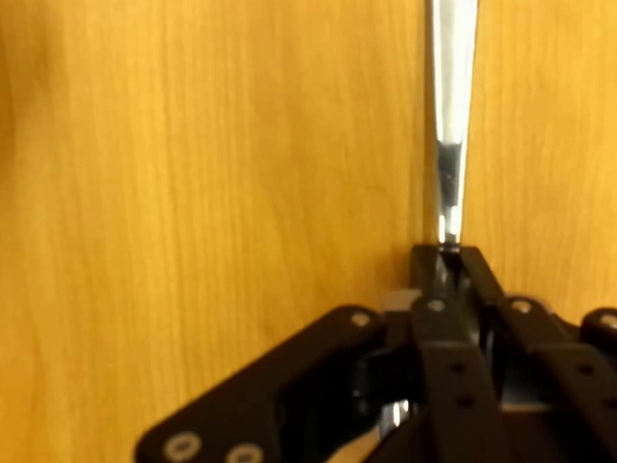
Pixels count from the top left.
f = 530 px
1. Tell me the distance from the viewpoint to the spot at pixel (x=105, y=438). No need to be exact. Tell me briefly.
Close to 187 millimeters.
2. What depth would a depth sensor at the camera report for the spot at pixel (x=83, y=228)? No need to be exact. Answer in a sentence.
The spot at pixel (x=83, y=228) sits about 176 millimeters away.
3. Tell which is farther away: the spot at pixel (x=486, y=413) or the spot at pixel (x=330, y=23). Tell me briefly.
Probably the spot at pixel (x=330, y=23).
